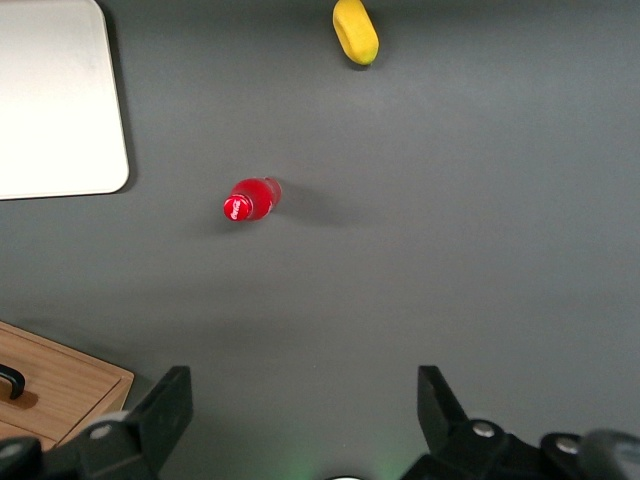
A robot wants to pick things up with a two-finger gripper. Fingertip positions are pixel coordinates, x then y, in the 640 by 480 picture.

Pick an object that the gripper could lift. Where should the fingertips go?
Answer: [[244, 235], [255, 173]]

